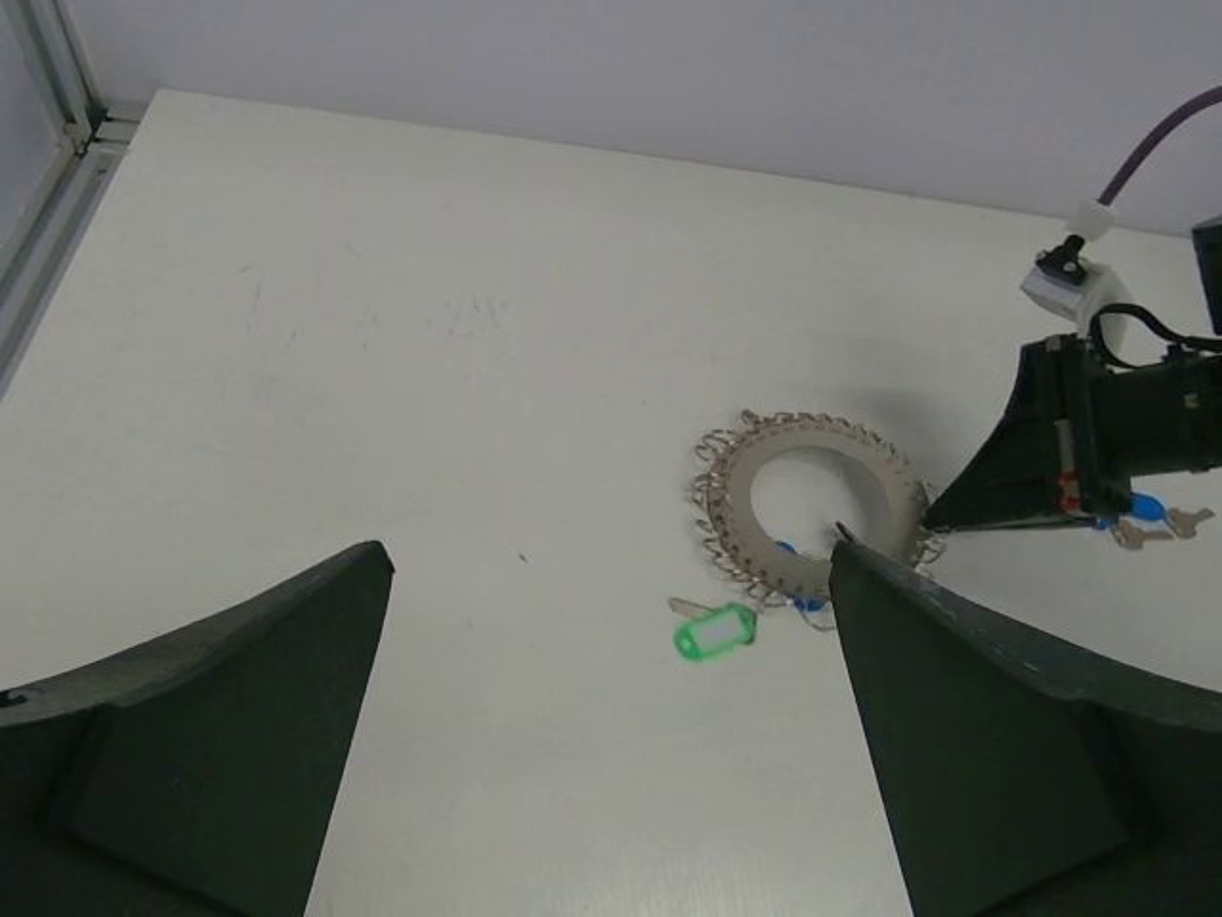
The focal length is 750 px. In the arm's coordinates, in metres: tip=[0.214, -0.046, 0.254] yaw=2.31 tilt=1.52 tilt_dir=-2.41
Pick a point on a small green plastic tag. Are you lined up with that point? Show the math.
Small green plastic tag: pixel (722, 629)
Spot straight below the gripper: (513, 821)
Gap right in the image ~ 0.110 m
Gap up in the image ~ 0.104 m
Image right, in the arm's axes = (cos(yaw), sin(yaw)) = (cos(2.31), sin(2.31)) = (-0.674, 0.739)
Image up, in the arm's axes = (-sin(yaw), cos(yaw)) = (-0.739, -0.674)
Move = gap right * image right + gap up * image up = 0.110 * (-0.674, 0.739) + 0.104 * (-0.739, -0.674) = (-0.151, 0.011) m
Target = tip + move = (0.214, -0.046) + (-0.151, 0.011) = (0.063, -0.035) m
Distance to move = sqrt((-0.151)**2 + 0.011**2) = 0.151 m
Lined up (within 0.02 m)? 0.151 >= 0.02, so no
